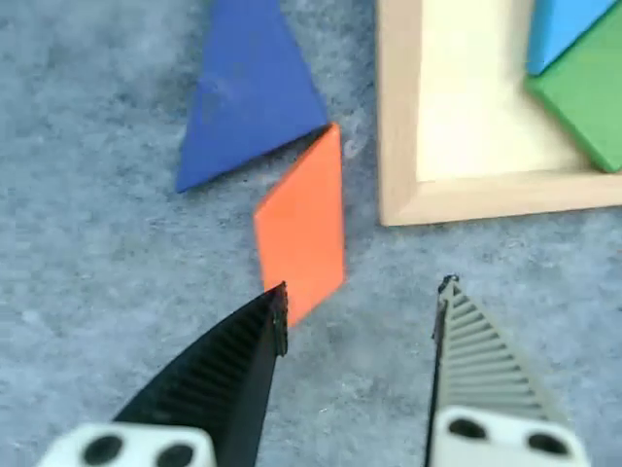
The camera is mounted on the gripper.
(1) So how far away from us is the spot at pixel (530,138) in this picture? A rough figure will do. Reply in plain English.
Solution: The depth of the spot at pixel (530,138) is 0.12 m.
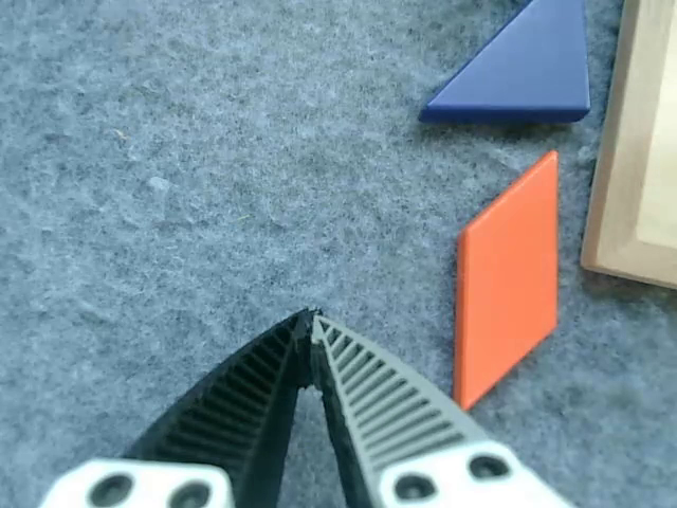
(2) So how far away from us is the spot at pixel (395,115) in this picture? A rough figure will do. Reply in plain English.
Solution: The depth of the spot at pixel (395,115) is 0.14 m.
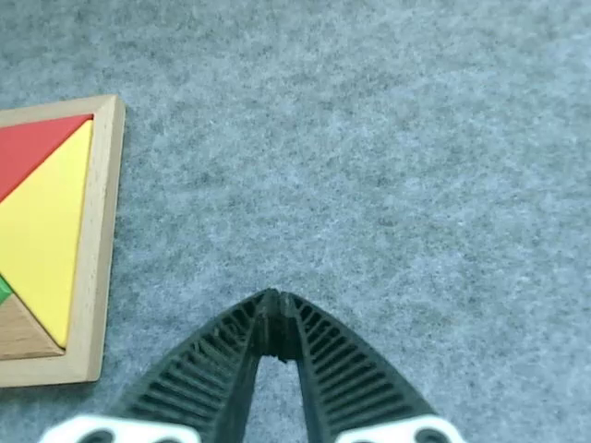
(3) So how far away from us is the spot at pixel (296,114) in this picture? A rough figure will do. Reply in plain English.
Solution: The depth of the spot at pixel (296,114) is 0.18 m.
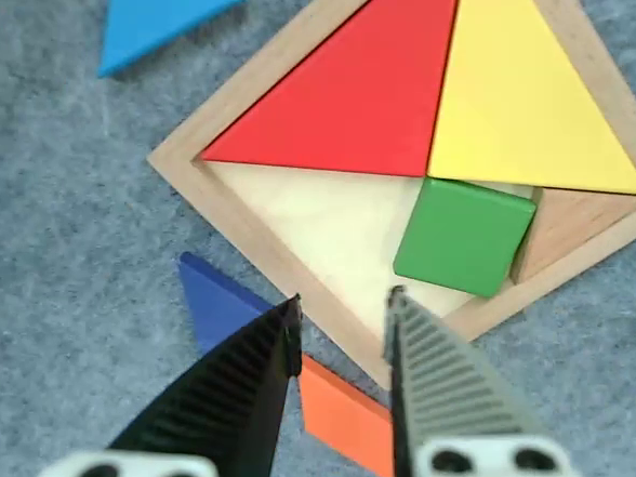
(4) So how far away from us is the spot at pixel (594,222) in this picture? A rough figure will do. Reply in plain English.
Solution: The depth of the spot at pixel (594,222) is 0.15 m.
